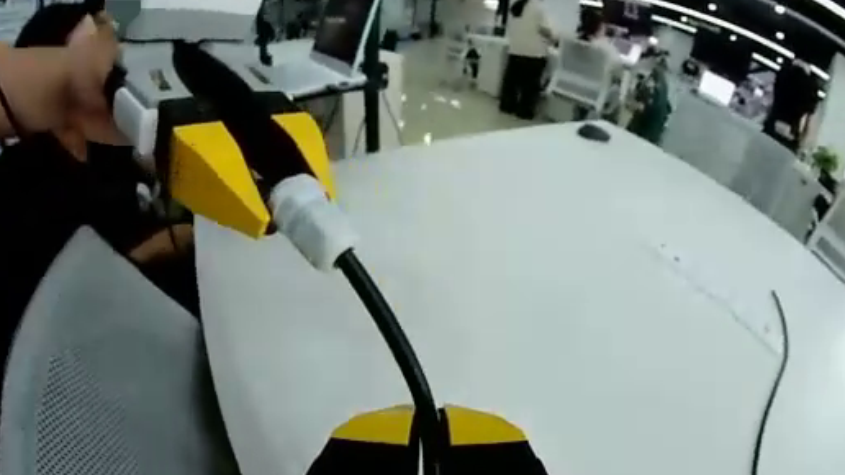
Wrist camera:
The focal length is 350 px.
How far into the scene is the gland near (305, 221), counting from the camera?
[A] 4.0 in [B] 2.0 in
[A]
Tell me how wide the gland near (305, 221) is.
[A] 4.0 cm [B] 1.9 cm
[B]
